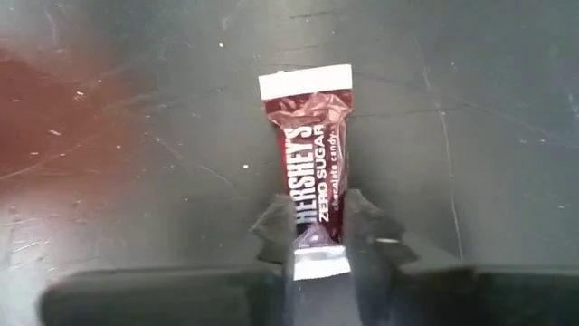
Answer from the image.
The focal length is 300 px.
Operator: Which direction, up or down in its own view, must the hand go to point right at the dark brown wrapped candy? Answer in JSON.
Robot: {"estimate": "up"}
